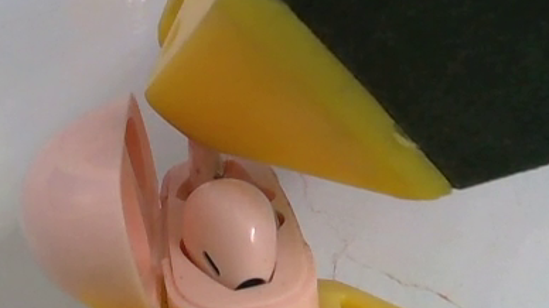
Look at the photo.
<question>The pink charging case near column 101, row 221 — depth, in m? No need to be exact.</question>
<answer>0.06</answer>
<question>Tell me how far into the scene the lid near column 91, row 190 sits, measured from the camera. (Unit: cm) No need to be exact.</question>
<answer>7</answer>
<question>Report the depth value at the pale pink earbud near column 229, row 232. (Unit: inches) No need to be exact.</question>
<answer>3</answer>
